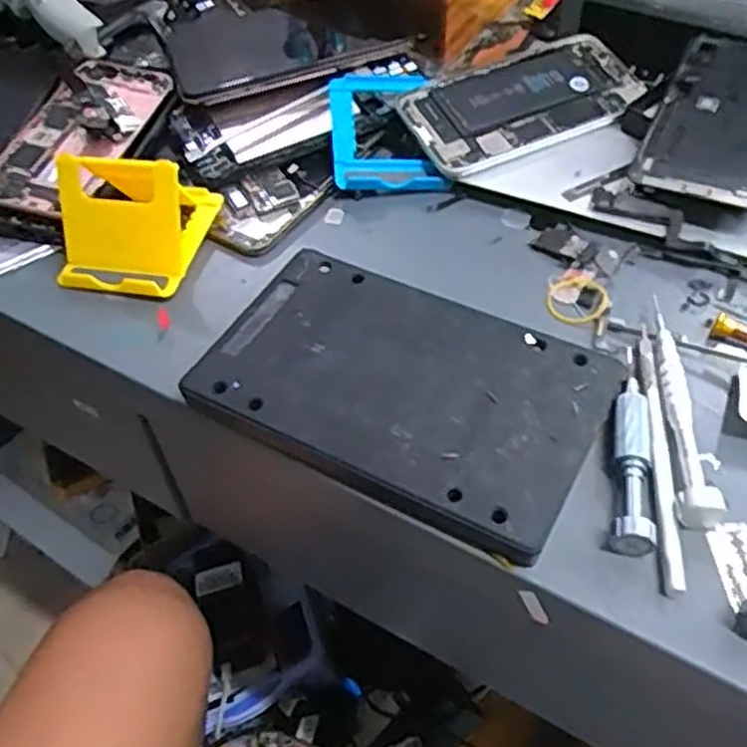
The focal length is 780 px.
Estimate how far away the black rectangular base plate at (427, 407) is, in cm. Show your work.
Edges: (236, 319), (577, 477)
Real size parallel to the image plane ≈ 17.6 cm
Size in the image = √((577 - 236)² + (477 - 319)²) = 376 px
Distance = focal length · real size / size in the image = 780 · 17.6 / 376 = 36.5 cm
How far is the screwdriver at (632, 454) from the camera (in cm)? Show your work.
Edges: (633, 372), (633, 557)
Real size parallel to the image plane ≈ 8.0 cm
Size in the image = 557 - 372 = 185 px
Distance = focal length · real size / size in the image = 780 · 8.0 / 185 = 33.7 cm
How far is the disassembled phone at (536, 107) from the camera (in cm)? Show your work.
Edges: (418, 142), (625, 66)
Real size parallel to the image plane ≈ 13.7 cm
Size in the image = √((625 - 418)² + (142 - 66)²) = 221 px
Distance = focal length · real size / size in the image = 780 · 13.7 / 221 = 48.4 cm
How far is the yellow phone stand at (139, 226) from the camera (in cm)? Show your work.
Edges: (59, 202), (223, 202)
Real size parallel to the image plane ≈ 8.9 cm
Size in the image = 223 - 59 = 164 px
Distance = focal length · real size / size in the image = 780 · 8.9 / 164 = 42.3 cm
